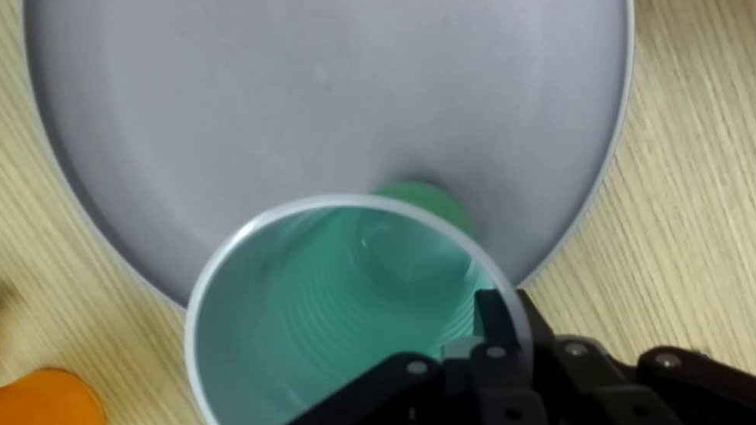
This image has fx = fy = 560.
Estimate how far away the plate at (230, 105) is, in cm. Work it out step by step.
Actual span ~ 25.8 cm
Opposite edges: (53, 151), (611, 151)
Span in pixels = 611 - 53 = 558 px
Distance from the camera = focal length * actual span / span in pixels = 560 * 25.8 / 558 = 25.9 cm
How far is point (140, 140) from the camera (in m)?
0.273
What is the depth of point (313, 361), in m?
0.196
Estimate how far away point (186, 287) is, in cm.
28.6
